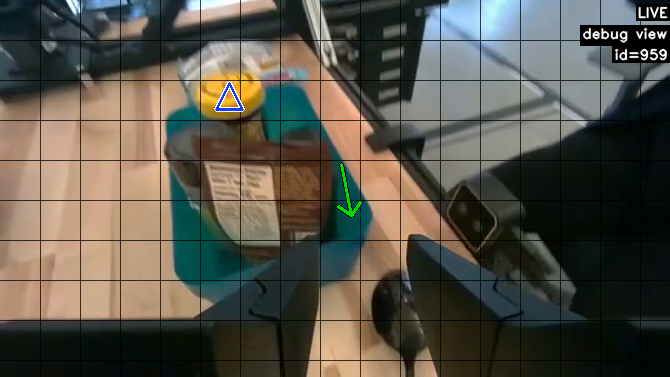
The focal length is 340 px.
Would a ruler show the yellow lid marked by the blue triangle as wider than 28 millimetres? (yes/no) Yes.
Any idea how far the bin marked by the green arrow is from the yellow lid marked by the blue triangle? Just about 118 millimetres.
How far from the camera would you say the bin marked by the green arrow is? 237 millimetres or so.
